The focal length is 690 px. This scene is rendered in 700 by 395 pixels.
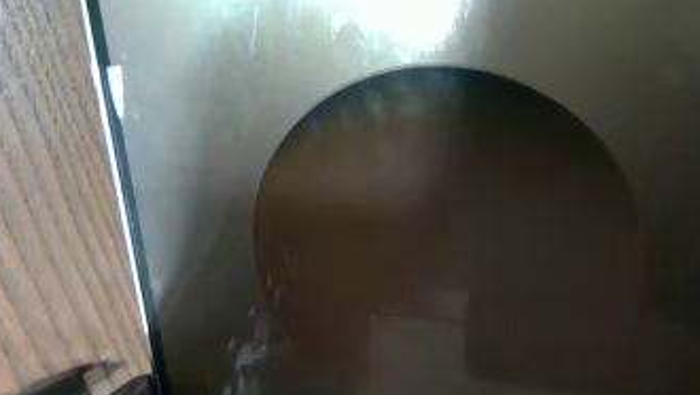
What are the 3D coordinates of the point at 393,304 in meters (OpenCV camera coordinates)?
(0.006, 0.013, 0.085)

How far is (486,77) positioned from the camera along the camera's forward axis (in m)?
0.07

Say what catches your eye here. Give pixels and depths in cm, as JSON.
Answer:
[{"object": "phone", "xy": [469, 175], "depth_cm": 7.7}]

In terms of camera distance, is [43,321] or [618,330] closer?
[618,330]

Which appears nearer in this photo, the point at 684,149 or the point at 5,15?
the point at 684,149

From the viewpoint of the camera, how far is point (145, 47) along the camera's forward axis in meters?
0.08

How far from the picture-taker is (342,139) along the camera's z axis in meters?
0.08

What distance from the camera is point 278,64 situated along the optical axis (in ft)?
0.25

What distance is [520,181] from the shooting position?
7.6cm

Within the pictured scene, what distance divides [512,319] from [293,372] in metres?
0.03

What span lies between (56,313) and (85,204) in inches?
1.74

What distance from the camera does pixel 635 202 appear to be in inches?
2.93

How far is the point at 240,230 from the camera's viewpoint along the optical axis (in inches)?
3.36

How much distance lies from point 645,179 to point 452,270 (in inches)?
0.98

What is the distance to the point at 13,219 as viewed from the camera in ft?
0.74

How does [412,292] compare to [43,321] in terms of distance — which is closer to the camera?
[412,292]

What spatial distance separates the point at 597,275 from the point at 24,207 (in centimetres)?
19.2

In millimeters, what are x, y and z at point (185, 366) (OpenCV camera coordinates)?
(-20, 21, 93)
